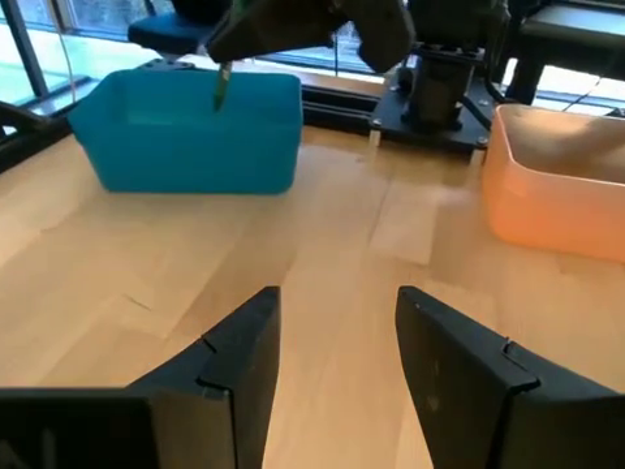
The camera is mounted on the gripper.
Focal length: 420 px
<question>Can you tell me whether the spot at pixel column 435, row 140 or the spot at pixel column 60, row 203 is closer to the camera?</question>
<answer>The spot at pixel column 60, row 203.</answer>
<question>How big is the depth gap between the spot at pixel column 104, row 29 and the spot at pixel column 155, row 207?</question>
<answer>2.691 m.</answer>
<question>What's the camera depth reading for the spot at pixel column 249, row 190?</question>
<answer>0.375 m.</answer>
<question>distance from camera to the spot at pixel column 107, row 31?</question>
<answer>3.050 m.</answer>
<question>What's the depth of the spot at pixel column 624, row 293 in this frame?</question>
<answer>0.306 m.</answer>
